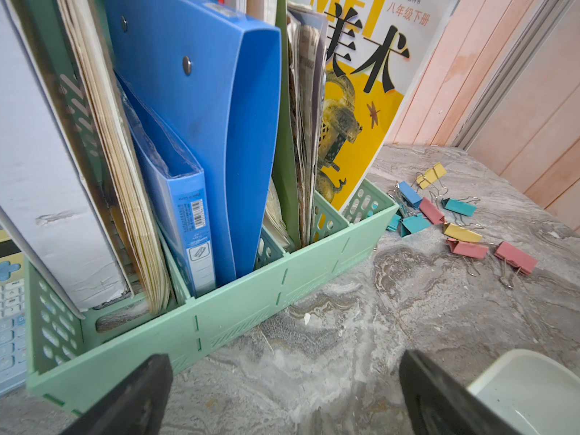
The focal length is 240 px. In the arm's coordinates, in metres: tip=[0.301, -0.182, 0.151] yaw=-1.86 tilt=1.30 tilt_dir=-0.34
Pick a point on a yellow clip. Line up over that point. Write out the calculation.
Yellow clip: at (454, 231)
Spot straight below the gripper: (254, 431)
Error right in the image ~ 0.299 m
Error up in the image ~ 0.243 m
Image right, in the arm's axes = (cos(yaw), sin(yaw)) = (cos(-1.86), sin(-1.86)) = (-0.285, -0.958)
Image up, in the arm's axes = (-sin(yaw), cos(yaw)) = (0.958, -0.285)
Move = error right * image right + error up * image up = 0.299 * (-0.285, -0.958) + 0.243 * (0.958, -0.285) = (0.148, -0.356) m
Target = tip + move = (0.301, -0.182) + (0.148, -0.356) = (0.449, -0.538) m
Distance to move = sqrt(0.148**2 + (-0.356)**2) = 0.386 m
Lined up before the move (within 0.02 m)? 0.386 >= 0.02, so no
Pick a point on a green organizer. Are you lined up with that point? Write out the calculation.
Green organizer: at (79, 360)
Spot straight below the gripper: (254, 431)
Error right in the image ~ -0.101 m
Error up in the image ~ 0.012 m
Image right, in the arm's axes = (cos(yaw), sin(yaw)) = (cos(-1.86), sin(-1.86)) = (-0.285, -0.958)
Image up, in the arm's axes = (-sin(yaw), cos(yaw)) = (0.958, -0.285)
Move = error right * image right + error up * image up = -0.101 * (-0.285, -0.958) + 0.012 * (0.958, -0.285) = (0.040, 0.093) m
Target = tip + move = (0.301, -0.182) + (0.040, 0.093) = (0.341, -0.089) m
Distance to move = sqrt(0.040**2 + 0.093**2) = 0.101 m
Lined up (within 0.02 m)? 0.101 >= 0.02, so no
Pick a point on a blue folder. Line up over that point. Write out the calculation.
Blue folder: at (217, 104)
Spot straight below the gripper: (254, 431)
Error right in the image ~ -0.041 m
Error up in the image ~ 0.078 m
Image right, in the arm's axes = (cos(yaw), sin(yaw)) = (cos(-1.86), sin(-1.86)) = (-0.285, -0.958)
Image up, in the arm's axes = (-sin(yaw), cos(yaw)) = (0.958, -0.285)
Move = error right * image right + error up * image up = -0.041 * (-0.285, -0.958) + 0.078 * (0.958, -0.285) = (0.086, 0.017) m
Target = tip + move = (0.301, -0.182) + (0.086, 0.017) = (0.387, -0.165) m
Distance to move = sqrt(0.086**2 + 0.017**2) = 0.088 m
Lined up before the move (within 0.02 m)? 0.088 >= 0.02, so no
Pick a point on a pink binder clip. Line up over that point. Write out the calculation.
Pink binder clip: at (430, 210)
Spot straight below the gripper: (254, 431)
Error right in the image ~ 0.280 m
Error up in the image ~ 0.291 m
Image right, in the arm's axes = (cos(yaw), sin(yaw)) = (cos(-1.86), sin(-1.86)) = (-0.285, -0.958)
Image up, in the arm's axes = (-sin(yaw), cos(yaw)) = (0.958, -0.285)
Move = error right * image right + error up * image up = 0.280 * (-0.285, -0.958) + 0.291 * (0.958, -0.285) = (0.199, -0.351) m
Target = tip + move = (0.301, -0.182) + (0.199, -0.351) = (0.500, -0.533) m
Distance to move = sqrt(0.199**2 + (-0.351)**2) = 0.403 m
Lined up before the move (within 0.02 m)? 0.403 >= 0.02, so no
